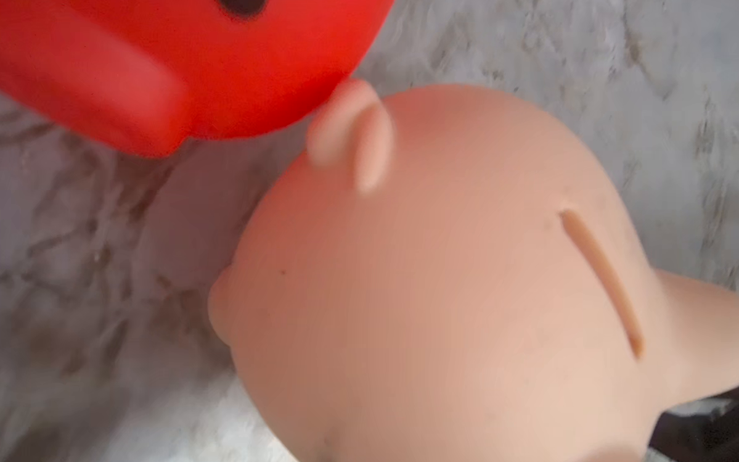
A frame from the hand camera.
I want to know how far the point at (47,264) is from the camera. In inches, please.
About 4.2 in from the camera.
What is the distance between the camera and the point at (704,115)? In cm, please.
It's roughly 39.7 cm from the lens.
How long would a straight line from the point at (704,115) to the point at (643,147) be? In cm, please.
They're about 12.3 cm apart.
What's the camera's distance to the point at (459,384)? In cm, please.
Estimated at 7.1 cm.
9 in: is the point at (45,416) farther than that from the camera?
No.
